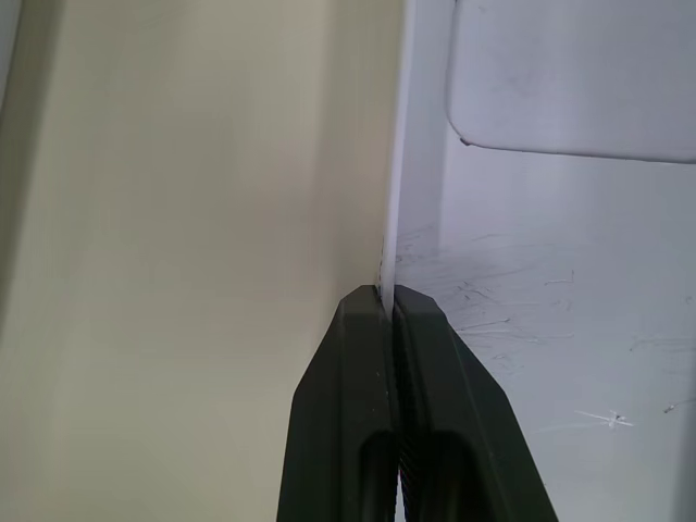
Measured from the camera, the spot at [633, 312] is 0.10 metres away.
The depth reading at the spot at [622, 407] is 0.11 metres.
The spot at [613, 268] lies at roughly 0.11 metres from the camera.
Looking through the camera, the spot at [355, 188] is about 0.11 metres away.
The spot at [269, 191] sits 0.11 metres from the camera.
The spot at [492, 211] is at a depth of 0.11 metres.
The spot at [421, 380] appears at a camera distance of 0.07 metres.
